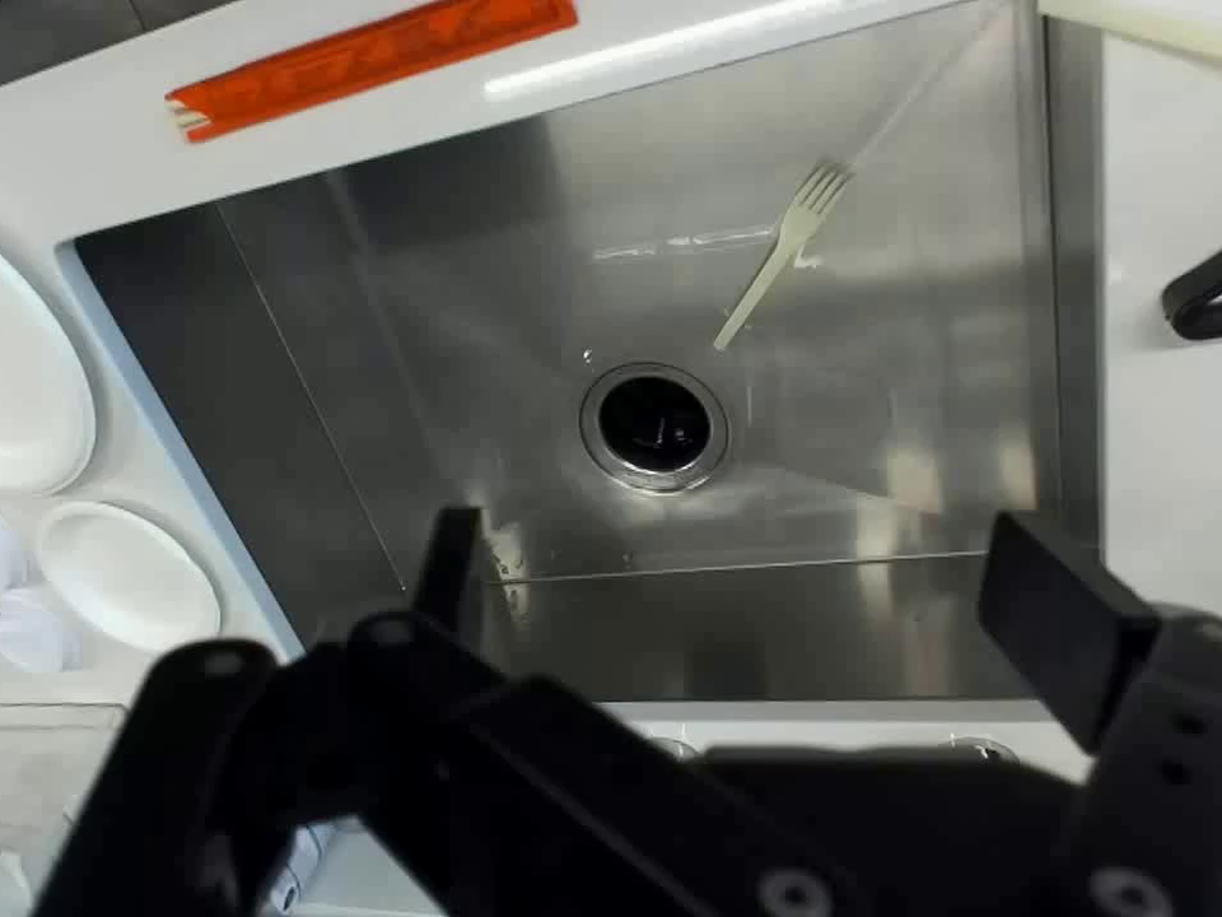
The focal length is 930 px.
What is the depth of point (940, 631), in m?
0.671
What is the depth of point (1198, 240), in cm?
39.2
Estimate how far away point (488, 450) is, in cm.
81.6
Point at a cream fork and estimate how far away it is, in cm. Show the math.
Pixel: (779, 255)
Opposite edges: (721, 349), (836, 164)
Apparent size = √((836 − 721)² + (349 − 164)²) = 218 px
Actual size ≈ 15.4 cm
Distance = focal length × actual size / apparent size = 930 × 15.4 / 218 = 65.7 cm
